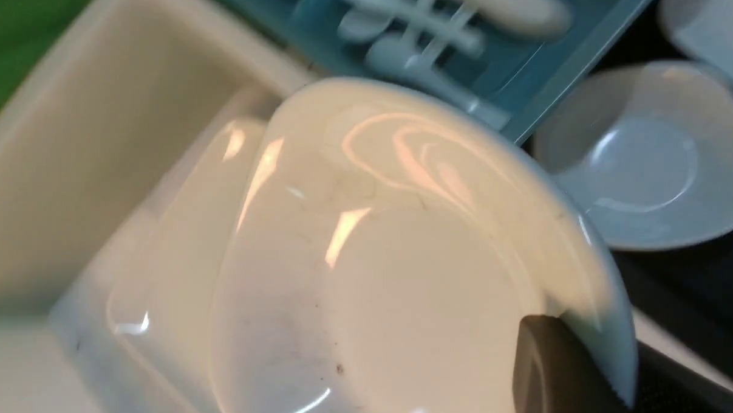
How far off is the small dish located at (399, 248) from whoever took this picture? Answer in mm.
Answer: 147
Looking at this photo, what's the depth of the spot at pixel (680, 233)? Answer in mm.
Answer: 339
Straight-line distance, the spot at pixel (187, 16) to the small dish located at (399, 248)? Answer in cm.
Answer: 29.4
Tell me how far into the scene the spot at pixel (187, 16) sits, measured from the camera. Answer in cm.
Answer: 37.1
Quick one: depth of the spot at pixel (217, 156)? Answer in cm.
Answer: 45.4
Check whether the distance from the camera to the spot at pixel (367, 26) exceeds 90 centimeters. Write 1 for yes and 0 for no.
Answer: 0
